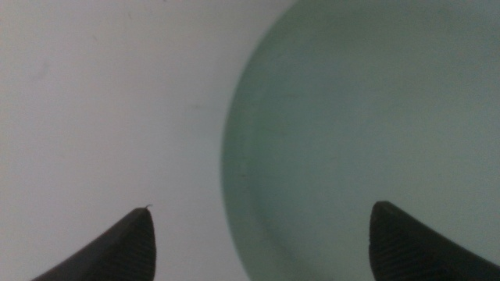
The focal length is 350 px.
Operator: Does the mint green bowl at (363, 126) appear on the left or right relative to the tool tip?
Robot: Right.
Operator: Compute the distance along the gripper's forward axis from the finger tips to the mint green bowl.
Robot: 65 millimetres.
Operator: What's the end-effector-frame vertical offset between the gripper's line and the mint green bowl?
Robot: Up 13 millimetres.
